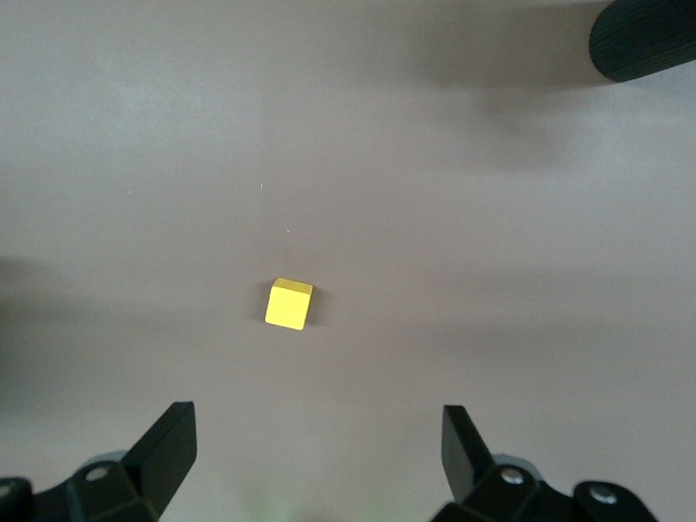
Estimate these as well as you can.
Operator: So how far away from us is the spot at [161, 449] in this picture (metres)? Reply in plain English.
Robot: Relative to the camera, the spot at [161, 449] sits at a depth of 0.122 metres.
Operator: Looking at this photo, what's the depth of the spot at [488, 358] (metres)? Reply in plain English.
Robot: The distance between the lens and the spot at [488, 358] is 0.603 metres.
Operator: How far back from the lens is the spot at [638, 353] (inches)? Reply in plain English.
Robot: The camera is separated from the spot at [638, 353] by 23.8 inches.
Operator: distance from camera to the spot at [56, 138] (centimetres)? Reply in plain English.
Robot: The z-distance from the camera to the spot at [56, 138] is 53.5 centimetres.
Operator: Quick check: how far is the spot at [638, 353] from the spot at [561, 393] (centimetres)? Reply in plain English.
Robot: Going straight from the spot at [638, 353] to the spot at [561, 393] covers 12.3 centimetres.
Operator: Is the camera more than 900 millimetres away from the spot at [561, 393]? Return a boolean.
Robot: false
